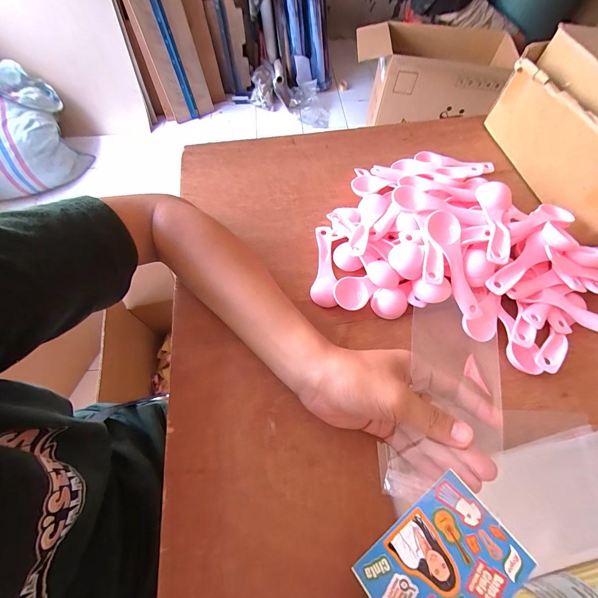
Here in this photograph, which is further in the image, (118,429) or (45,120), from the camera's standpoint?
(45,120)

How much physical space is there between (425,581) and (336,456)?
0.094 metres

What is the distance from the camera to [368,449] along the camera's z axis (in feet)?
0.811

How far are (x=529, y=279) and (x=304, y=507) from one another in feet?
1.030

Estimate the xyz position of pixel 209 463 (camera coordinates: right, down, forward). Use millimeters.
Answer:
(-76, 141, 244)

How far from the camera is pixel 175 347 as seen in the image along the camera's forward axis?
296 mm

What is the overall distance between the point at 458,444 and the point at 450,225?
0.201 meters

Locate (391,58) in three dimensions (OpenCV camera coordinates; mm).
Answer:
(509, -1325, 1575)

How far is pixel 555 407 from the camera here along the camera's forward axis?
26.3cm

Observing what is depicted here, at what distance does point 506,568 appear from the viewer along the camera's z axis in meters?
0.165

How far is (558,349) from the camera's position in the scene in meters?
0.276

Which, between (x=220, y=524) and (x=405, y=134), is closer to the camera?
(x=220, y=524)

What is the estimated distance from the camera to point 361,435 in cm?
25.3

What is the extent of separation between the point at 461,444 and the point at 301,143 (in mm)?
437

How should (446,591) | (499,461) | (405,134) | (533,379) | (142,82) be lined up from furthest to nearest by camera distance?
(142,82)
(405,134)
(533,379)
(499,461)
(446,591)

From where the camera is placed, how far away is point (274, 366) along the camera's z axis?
0.779ft

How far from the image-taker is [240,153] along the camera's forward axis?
43.7 cm

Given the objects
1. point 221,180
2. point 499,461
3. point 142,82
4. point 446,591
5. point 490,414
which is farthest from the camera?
point 142,82

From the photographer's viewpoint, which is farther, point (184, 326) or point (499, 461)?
point (184, 326)

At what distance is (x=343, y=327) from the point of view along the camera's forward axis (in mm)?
304

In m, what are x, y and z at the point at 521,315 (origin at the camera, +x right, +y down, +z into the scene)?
(0.223, 0.017, 0.286)

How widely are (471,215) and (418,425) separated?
235 mm

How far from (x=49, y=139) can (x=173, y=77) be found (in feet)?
3.017
